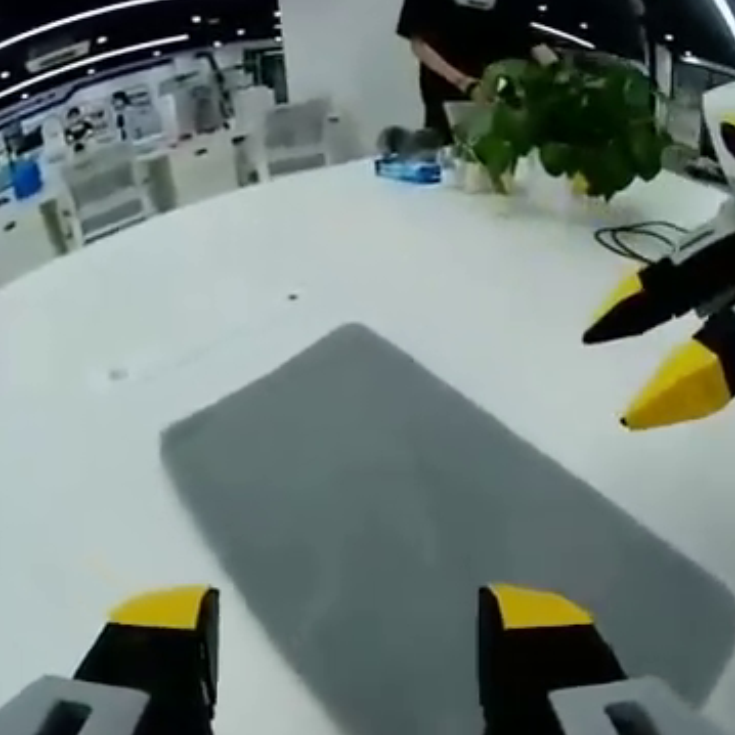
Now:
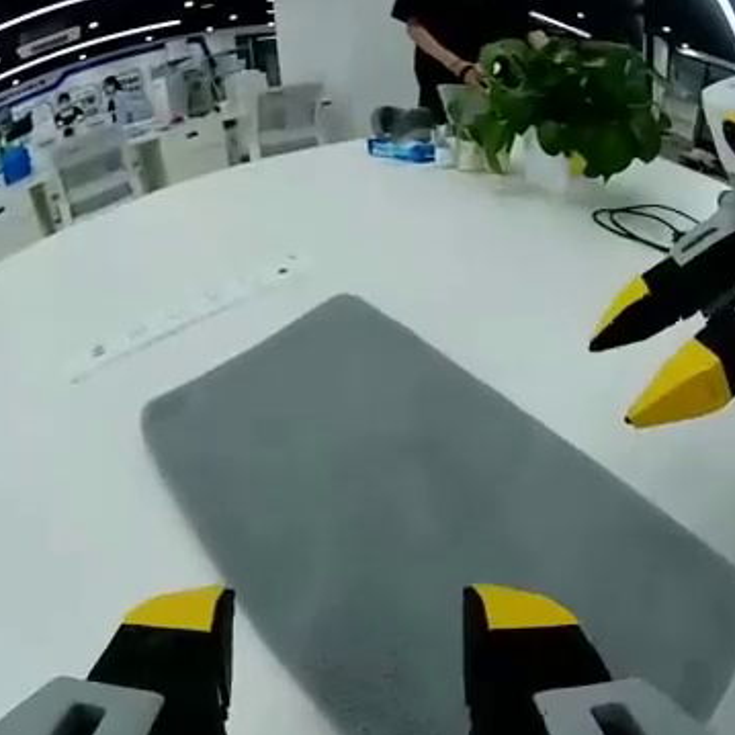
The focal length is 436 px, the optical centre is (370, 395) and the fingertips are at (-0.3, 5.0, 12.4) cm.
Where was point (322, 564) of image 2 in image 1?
[329, 578]
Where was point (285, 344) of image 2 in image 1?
[297, 371]
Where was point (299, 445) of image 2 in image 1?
[309, 468]
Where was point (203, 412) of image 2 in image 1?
[219, 437]
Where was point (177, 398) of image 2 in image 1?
[193, 423]
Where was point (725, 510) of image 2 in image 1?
[712, 526]
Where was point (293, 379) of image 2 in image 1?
[304, 406]
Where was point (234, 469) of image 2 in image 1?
[247, 492]
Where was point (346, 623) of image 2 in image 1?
[351, 631]
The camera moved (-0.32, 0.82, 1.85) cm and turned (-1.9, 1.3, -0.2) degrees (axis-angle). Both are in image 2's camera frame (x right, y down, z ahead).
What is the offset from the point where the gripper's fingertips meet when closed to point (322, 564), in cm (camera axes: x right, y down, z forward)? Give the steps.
In image 1: (329, 578)
Lens distortion: small
Corrected for the turn = (329, 578) rotated by (1.9, -1.3, 0.2) degrees = (319, 561)
Parallax in x = 319 - 322 = -3 px, too small to triangulate
Estimated depth ≈ 20.0 cm
Right of the camera ≈ -2.3 cm
Down from the camera ≈ 8.2 cm
Offset = (right, down, depth) - fingertips = (-2.3, 8.2, 20.0) - (-0.3, 5.0, 12.4) = (-2.0, 3.2, 7.6) cm
Would closing now pinch that exact spot? no
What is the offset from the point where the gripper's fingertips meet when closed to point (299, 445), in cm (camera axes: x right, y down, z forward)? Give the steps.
In image 1: (309, 468)
Lens distortion: small
Corrected for the turn = (309, 468) rotated by (1.9, -1.3, 0.2) degrees = (299, 453)
Parallax in y = 453 - 445 = 8 px, too small to triangulate
Estimated depth ≈ 25.7 cm
Right of the camera = (x - centre x) · depth / focal length = (299 - 370) · 25.7 / 436 = -4.2 cm
Down from the camera = (y - centre y) · depth / focal length = (445 - 395) · 25.7 / 436 = 2.9 cm
Offset = (right, down, depth) - fingertips = (-4.2, 2.9, 25.7) - (-0.3, 5.0, 12.4) = (-3.9, -2.1, 13.3) cm
Would closing now pinch that exact spot? no
